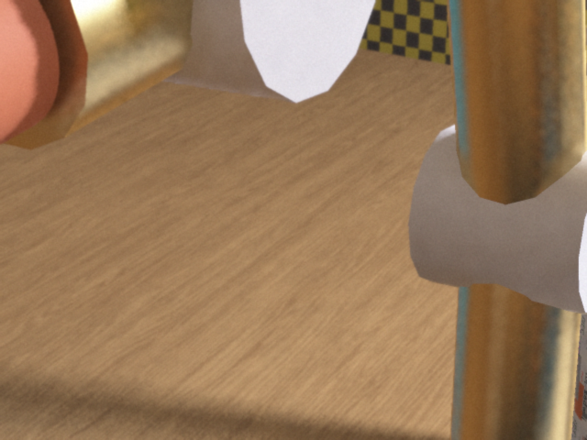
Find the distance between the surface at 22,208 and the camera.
roughly 332.4 cm
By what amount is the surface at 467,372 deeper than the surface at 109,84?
roughly 34.3 cm
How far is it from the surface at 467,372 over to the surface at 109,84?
roughly 37.4 cm
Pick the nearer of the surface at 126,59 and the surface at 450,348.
the surface at 126,59
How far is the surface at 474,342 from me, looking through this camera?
roughly 68.4 cm
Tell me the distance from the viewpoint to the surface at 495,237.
roughly 65.5 cm
